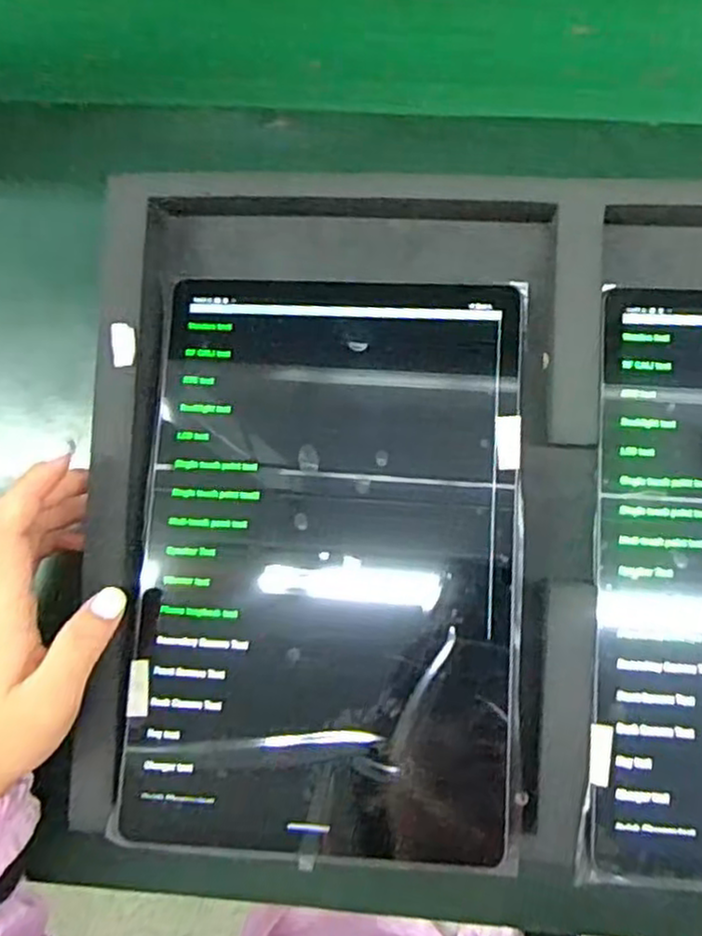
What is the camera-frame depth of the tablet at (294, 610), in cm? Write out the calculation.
Edges: (324, 283), (324, 857)
Real size across the line of sight: about 25.8 cm
Size in the image = 857 - 283 = 574 px
Focal length: about 720 px
Depth = focal length * real size / size in the image = 720 * 25.8 / 574 = 32.4 cm
